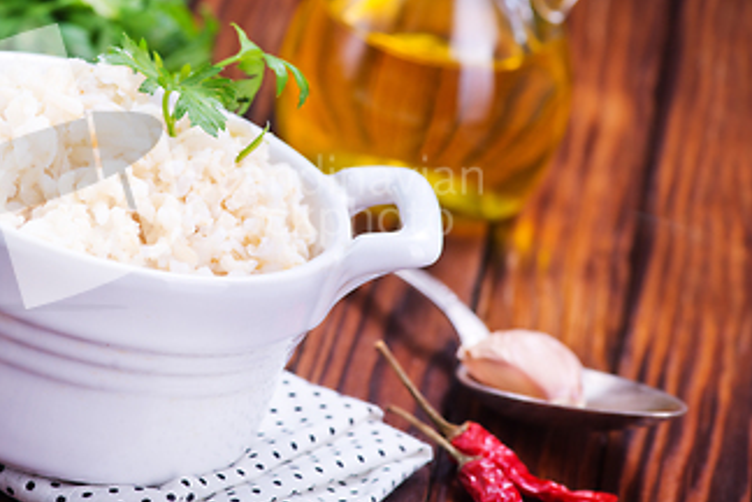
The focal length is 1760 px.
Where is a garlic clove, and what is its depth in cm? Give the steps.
Pixel: (528, 366)
Endpoints: (460, 349), (581, 382)
Size in pixels = sqrt((581 - 460)^2 + (382 - 349)^2) = 125 px
Actual size ≈ 3.0 cm
Distance = focal length * actual size / size in pixels = 1760 * 3.0 / 125 = 42.2 cm
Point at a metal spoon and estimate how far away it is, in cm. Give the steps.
Pixel: (597, 384)
Endpoints: (395, 273), (676, 417)
Size in pixels = sqrt((676 - 395)^2 + (417 - 273)^2) = 316 px
Actual size ≈ 7.7 cm
Distance = focal length * actual size / size in pixels = 1760 * 7.7 / 316 = 42.9 cm
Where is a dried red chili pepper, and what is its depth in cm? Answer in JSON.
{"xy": [502, 454], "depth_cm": 40.1}
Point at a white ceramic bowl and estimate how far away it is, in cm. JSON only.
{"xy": [82, 347], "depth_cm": 34.0}
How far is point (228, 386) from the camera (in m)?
0.357
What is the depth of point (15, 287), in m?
0.332
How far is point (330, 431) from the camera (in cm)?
40.0
